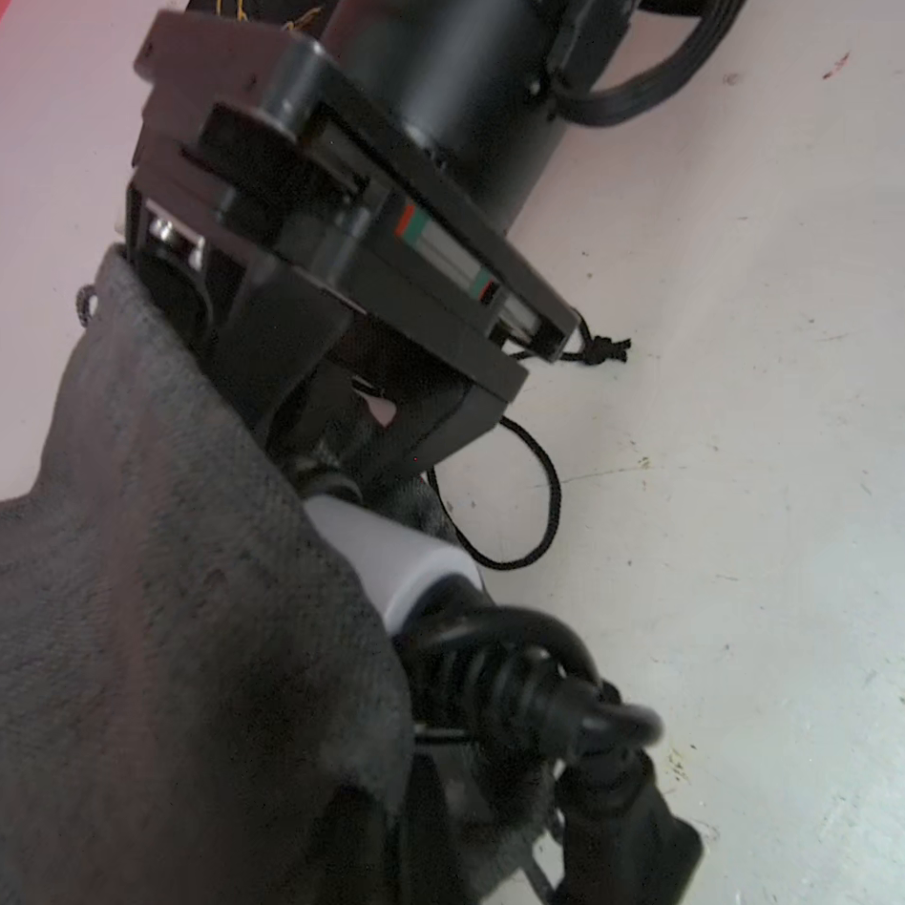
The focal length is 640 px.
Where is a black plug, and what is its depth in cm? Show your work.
Position in the image: (631, 846)
Edges: (563, 859), (696, 865)
Span in pixels = sqrt((696 - 563)^2 + (865 - 859)^2) = 133 px
Physical span ≈ 2.2 cm
Distance = focal length * physical span / span in pixels = 640 * 2.2 / 133 = 10.6 cm
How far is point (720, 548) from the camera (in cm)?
21.7
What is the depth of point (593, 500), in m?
0.24
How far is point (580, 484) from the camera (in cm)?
23.9
